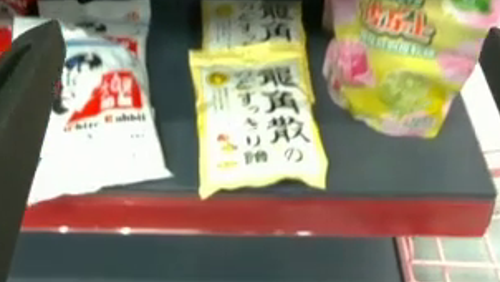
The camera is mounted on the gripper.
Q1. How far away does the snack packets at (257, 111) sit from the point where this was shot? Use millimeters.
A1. 491 millimeters or so.

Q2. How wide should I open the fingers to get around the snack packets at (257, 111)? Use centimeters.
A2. Around 10.1 centimeters, I'd say.

